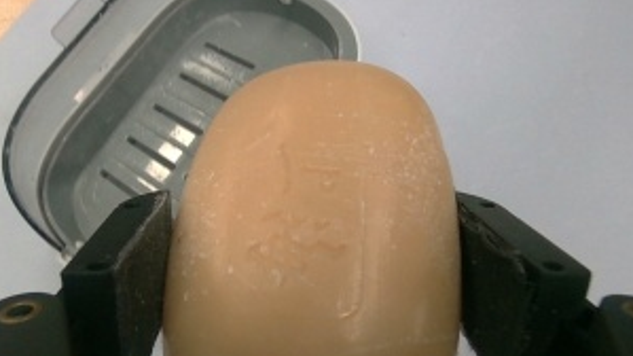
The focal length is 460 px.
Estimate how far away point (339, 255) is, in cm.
8.0
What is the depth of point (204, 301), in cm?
8.4
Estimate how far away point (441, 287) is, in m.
0.085
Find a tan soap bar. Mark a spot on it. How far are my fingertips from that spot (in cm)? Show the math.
Where the fingertips would meet: at (295, 215), depth ≈ 10.8 cm
Tan soap bar: at (310, 323), depth ≈ 7.7 cm
Forward = object depth - fingertip depth = 7.7 - 10.8 = -3.1 cm
Right of the fingertips ≈ 0.1 cm
Down from the fingertips ≈ 1.9 cm
Distance = √(forward² + right² + down²) = √((-3.1)² + 0.1² + 1.9²) = 3.6 cm
